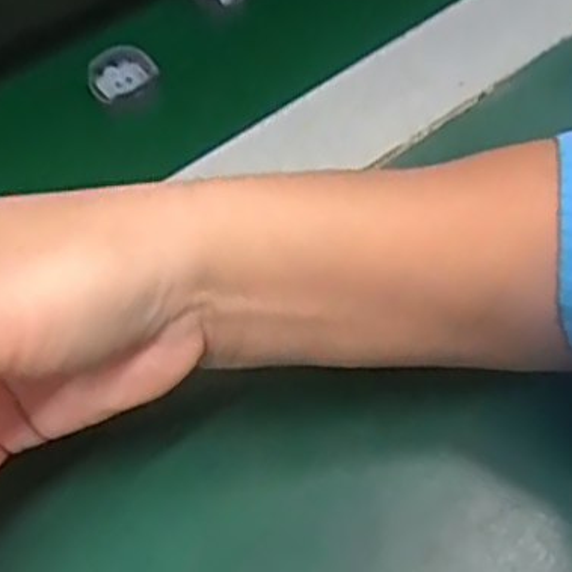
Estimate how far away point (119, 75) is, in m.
0.38
